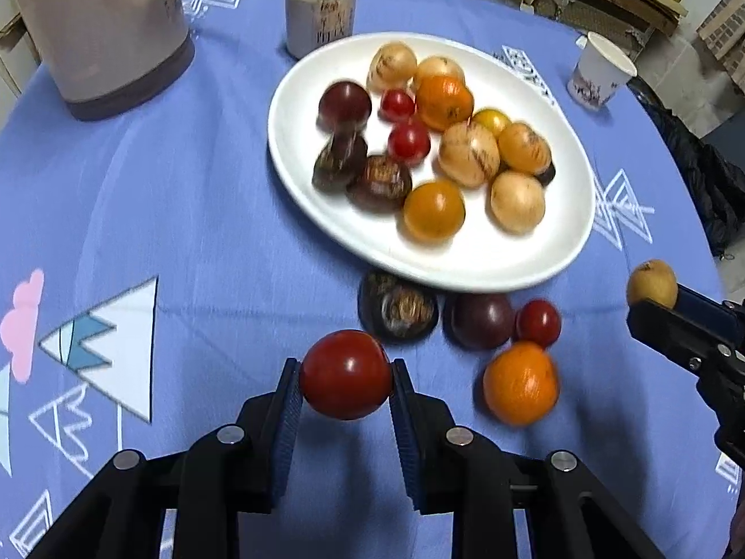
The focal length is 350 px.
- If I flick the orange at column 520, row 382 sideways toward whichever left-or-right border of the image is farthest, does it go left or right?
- left
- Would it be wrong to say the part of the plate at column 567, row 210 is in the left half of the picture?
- yes
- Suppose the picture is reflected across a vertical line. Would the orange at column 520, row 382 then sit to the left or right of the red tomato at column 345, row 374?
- left
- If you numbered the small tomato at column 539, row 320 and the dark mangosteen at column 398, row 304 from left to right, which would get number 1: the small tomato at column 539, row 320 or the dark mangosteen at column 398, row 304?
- the dark mangosteen
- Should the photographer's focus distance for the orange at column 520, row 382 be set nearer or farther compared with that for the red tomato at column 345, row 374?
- farther
